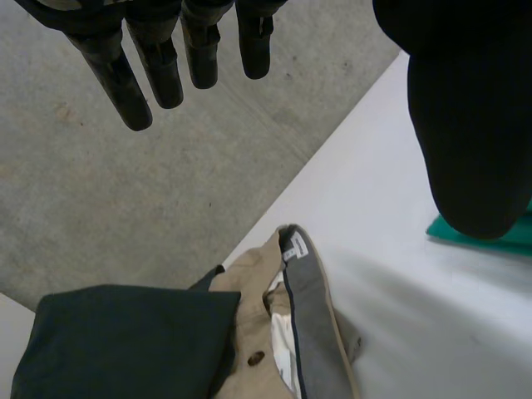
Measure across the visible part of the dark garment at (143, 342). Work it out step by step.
Physical span: about 21.8 cm
Edges: (29, 342), (229, 342)
Apparent span = 229 - 29 = 200 px
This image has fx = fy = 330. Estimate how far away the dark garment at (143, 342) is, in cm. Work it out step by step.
Distance from the camera = focal length * physical span / apparent span = 330 * 21.8 / 200 = 36.0 cm
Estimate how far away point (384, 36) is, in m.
0.73
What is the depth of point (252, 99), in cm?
66.7
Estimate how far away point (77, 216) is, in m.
0.61
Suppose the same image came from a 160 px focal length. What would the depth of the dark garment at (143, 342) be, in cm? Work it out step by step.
Distance from the camera = focal length * physical span / apparent span = 160 * 21.8 / 200 = 17.4 cm
